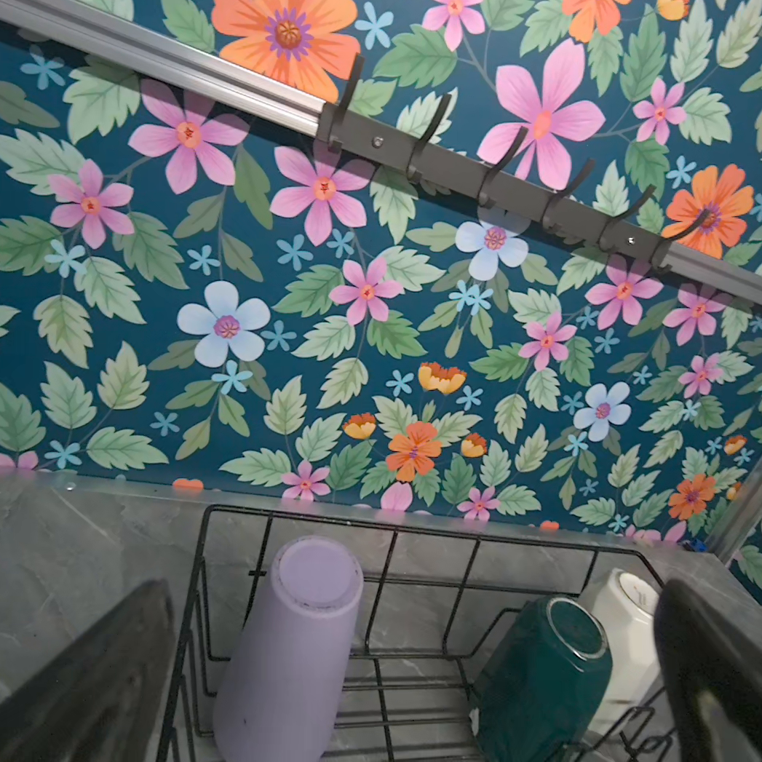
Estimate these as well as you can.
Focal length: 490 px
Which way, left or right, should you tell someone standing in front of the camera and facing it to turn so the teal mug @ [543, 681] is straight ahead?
left

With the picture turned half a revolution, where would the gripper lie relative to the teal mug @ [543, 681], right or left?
right

